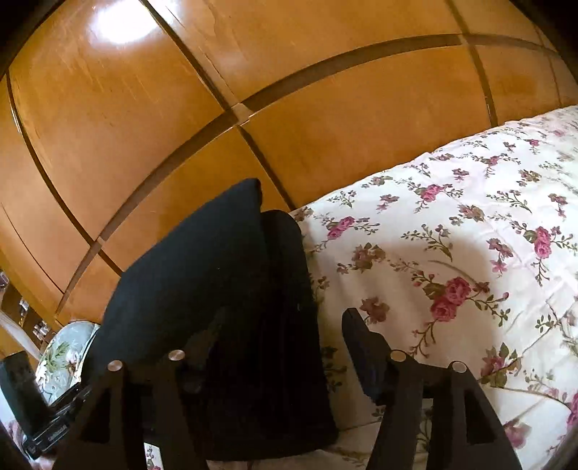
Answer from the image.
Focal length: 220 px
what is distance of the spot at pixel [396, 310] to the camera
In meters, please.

0.112 m

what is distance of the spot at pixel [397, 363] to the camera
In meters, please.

0.069 m

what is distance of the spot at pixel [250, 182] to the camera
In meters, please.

0.193 m

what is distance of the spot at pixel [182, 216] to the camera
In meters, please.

0.304 m

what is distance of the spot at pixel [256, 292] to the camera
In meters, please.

0.126 m

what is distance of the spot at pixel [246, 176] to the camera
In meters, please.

0.273 m

